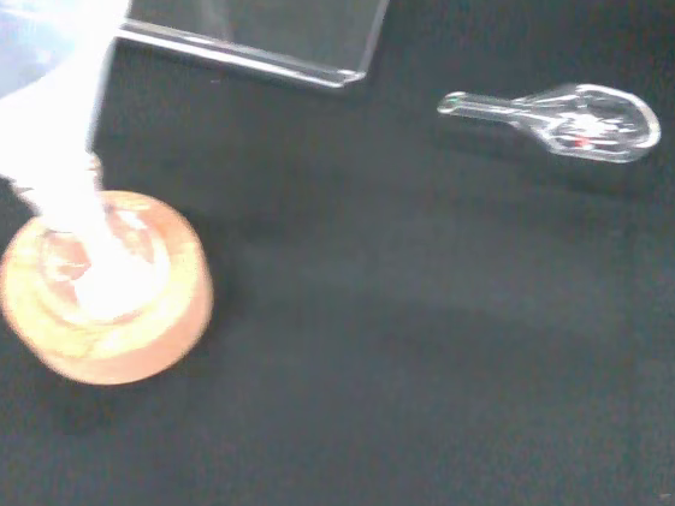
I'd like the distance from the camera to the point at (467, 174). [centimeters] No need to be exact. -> I'd estimate 37 cm.
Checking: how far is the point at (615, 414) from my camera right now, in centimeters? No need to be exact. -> The depth is 31 cm.
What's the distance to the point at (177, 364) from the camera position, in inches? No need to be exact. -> About 12 in.
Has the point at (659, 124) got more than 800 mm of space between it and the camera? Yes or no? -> No
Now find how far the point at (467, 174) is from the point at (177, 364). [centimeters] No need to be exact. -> It's about 17 cm.
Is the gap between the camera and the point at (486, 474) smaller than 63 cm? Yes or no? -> Yes
